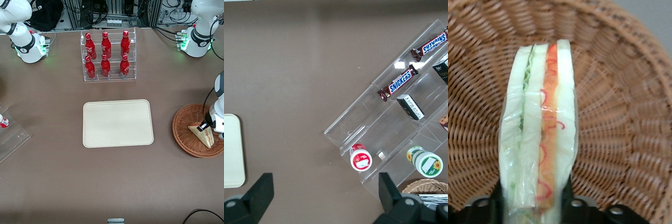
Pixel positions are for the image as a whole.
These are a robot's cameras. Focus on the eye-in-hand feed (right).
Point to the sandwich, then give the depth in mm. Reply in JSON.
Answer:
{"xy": [538, 133], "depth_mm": 141}

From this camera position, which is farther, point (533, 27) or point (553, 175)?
point (533, 27)

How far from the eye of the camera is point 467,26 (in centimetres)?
19.9

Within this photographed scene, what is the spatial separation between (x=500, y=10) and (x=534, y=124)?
0.113 meters

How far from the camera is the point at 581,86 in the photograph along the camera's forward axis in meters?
0.238

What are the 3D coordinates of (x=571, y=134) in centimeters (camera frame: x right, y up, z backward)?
(0.7, -1.4, -14.3)

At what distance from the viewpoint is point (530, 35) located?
224mm

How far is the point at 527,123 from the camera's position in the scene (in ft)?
0.465

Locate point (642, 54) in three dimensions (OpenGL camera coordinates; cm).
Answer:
(6.8, 4.8, -19.2)

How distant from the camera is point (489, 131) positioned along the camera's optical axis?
0.799 feet

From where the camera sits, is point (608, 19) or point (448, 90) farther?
point (448, 90)

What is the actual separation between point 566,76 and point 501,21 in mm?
96

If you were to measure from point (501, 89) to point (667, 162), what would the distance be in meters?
0.176

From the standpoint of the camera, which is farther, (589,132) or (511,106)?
(589,132)

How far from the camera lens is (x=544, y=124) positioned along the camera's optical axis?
142mm

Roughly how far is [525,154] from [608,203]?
161mm

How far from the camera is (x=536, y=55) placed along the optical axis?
0.526 feet

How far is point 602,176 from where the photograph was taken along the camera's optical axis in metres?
0.254
